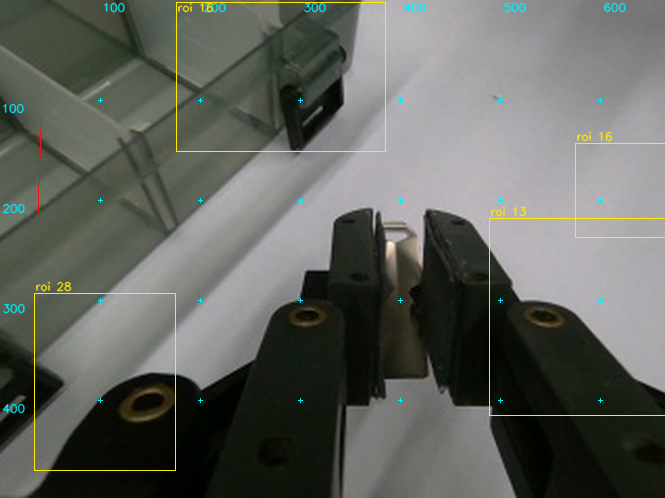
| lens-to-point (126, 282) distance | 13.1 centimeters |
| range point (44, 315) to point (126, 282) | 2.3 centimeters |
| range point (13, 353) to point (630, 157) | 20.4 centimeters |
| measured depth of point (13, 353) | 10.2 centimeters |
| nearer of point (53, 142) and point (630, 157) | point (53, 142) |
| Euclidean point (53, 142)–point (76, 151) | 1.7 centimeters |
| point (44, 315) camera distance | 11.1 centimeters |
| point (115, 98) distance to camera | 16.4 centimeters |
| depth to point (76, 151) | 13.5 centimeters |
